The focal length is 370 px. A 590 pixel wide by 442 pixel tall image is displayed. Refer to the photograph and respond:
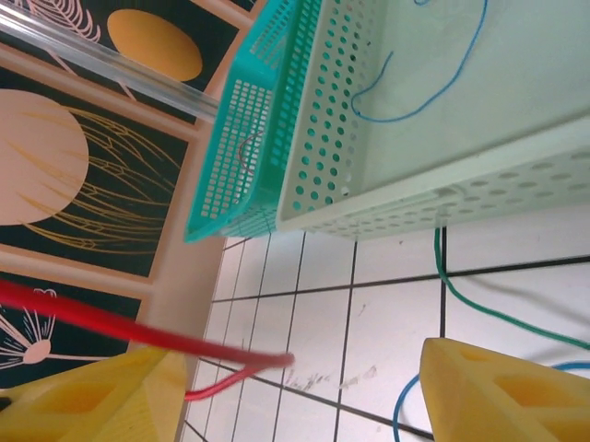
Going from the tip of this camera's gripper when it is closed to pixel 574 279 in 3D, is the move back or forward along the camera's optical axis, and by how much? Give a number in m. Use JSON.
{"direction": "forward", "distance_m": 0.086}

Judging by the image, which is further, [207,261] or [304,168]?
[207,261]

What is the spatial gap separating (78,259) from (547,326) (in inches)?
27.39

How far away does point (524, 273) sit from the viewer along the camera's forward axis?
0.201 metres

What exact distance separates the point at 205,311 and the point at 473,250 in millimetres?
594

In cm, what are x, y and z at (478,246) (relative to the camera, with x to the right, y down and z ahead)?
(11.8, 1.4, 23.1)

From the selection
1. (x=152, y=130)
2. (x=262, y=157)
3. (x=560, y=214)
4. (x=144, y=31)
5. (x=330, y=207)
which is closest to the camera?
(x=560, y=214)

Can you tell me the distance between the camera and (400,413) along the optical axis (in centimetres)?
24.4

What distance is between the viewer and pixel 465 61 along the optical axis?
11.29 inches

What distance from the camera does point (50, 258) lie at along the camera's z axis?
629 mm

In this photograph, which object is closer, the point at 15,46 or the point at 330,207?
the point at 330,207

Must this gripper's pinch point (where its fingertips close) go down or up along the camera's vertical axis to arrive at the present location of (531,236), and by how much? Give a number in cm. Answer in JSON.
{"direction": "up", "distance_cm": 2.8}

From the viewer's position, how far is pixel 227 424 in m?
0.463

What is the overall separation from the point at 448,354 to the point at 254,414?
391mm

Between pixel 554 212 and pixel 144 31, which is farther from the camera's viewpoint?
pixel 144 31

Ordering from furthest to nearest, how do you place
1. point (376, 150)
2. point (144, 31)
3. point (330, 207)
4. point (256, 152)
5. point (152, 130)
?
point (152, 130)
point (144, 31)
point (256, 152)
point (376, 150)
point (330, 207)

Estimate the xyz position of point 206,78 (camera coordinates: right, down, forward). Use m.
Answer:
(-0.185, -0.305, 0.757)

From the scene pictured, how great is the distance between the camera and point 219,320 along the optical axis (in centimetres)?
60.3

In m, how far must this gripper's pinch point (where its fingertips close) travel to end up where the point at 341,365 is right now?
0.236

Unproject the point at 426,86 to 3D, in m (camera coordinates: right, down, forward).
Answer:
(0.116, -0.122, 0.319)

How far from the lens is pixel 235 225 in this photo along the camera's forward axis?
42.1cm

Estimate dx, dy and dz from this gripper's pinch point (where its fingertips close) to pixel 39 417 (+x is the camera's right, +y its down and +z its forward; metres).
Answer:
(-0.044, -0.003, -0.034)

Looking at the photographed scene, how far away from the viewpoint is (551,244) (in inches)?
7.62

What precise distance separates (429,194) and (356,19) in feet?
0.969

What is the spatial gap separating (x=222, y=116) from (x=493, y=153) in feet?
1.679

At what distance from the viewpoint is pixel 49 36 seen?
2.226ft

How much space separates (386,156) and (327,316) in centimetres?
16.2
